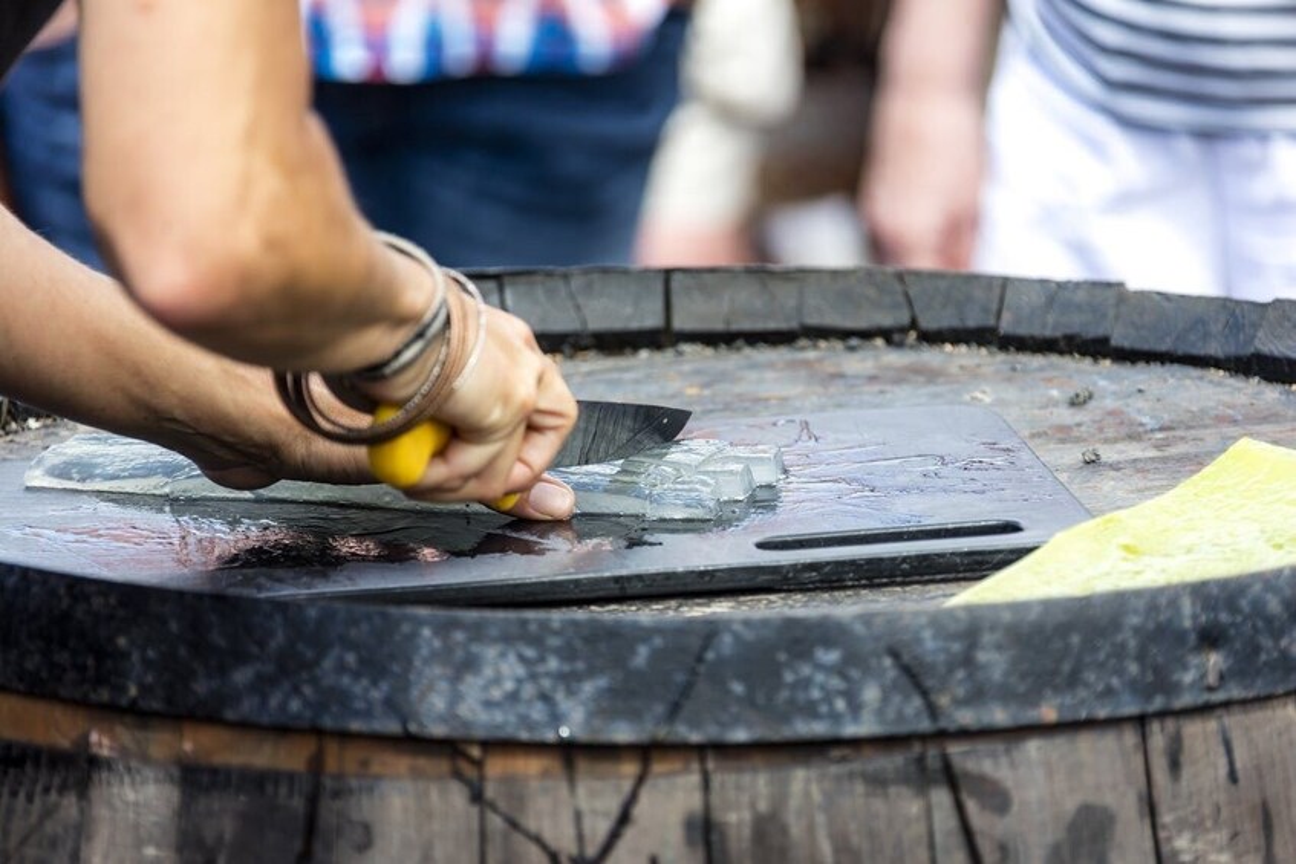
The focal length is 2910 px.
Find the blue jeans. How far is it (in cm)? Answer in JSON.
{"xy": [508, 158], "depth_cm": 205.2}
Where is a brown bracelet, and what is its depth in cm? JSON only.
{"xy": [423, 396], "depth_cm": 106.1}
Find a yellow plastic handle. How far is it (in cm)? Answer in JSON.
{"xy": [415, 454], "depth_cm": 108.5}
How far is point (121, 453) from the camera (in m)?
1.334
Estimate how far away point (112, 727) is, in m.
1.060
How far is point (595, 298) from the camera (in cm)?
162.2
